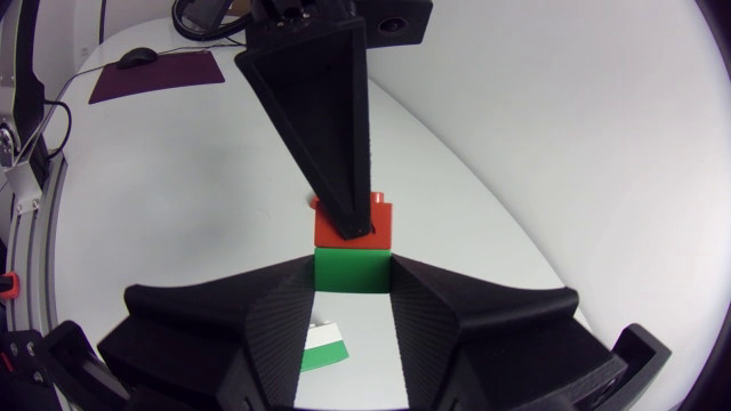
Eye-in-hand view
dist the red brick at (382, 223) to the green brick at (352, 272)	2.5 centimetres
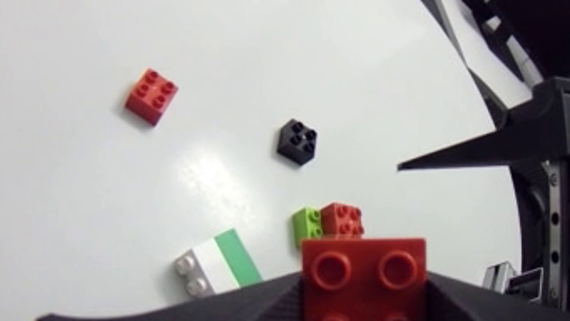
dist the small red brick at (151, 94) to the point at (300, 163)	15.8 centimetres
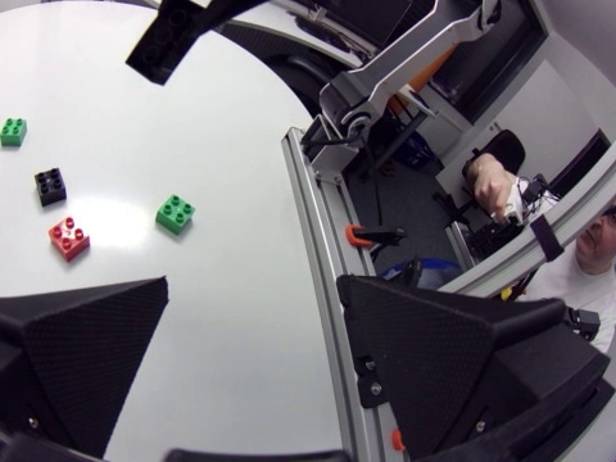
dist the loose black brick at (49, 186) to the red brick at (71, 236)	6.8 centimetres
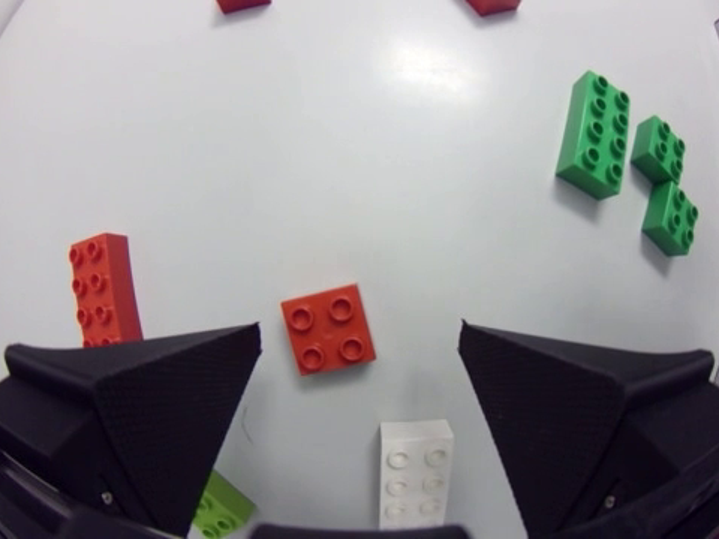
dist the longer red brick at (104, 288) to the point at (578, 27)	32.0 centimetres
